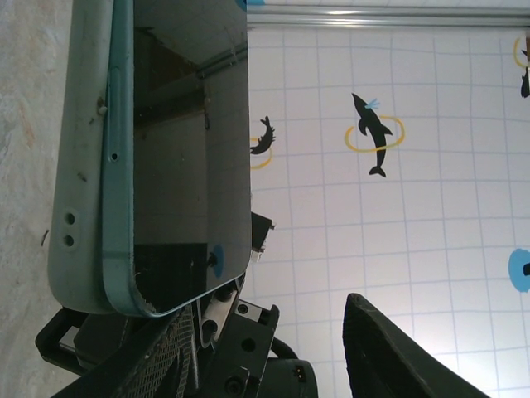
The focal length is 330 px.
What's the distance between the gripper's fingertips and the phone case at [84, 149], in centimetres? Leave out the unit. 7
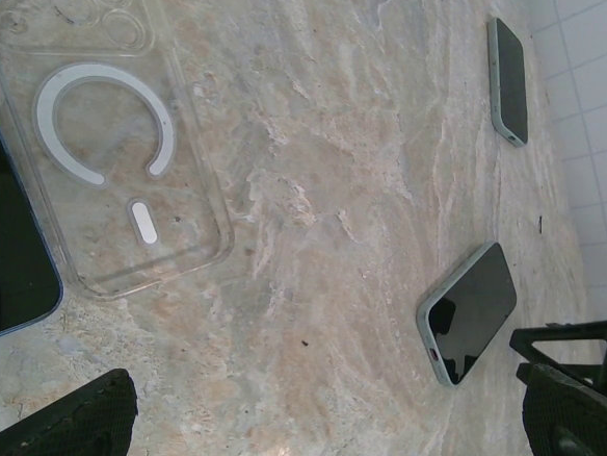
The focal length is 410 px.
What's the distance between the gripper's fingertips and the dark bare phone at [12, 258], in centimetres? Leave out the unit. 13
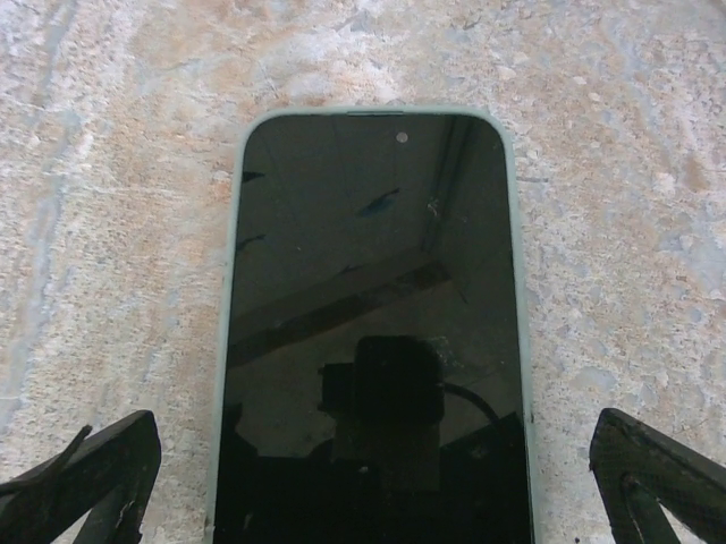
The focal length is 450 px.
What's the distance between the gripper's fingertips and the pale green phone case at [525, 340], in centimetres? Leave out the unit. 4
